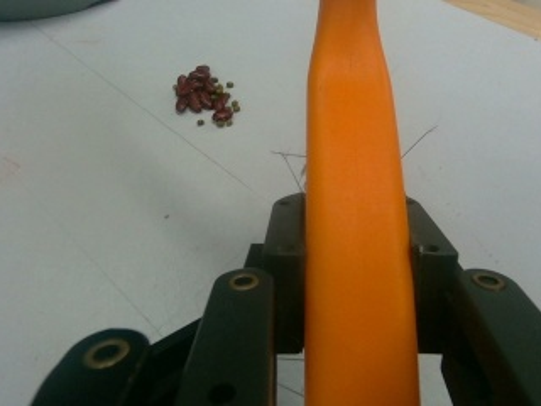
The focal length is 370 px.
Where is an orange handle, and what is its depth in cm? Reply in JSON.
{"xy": [362, 351], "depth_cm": 7.0}
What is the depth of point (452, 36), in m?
0.338
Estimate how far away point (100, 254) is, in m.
0.204
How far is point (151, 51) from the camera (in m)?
0.308
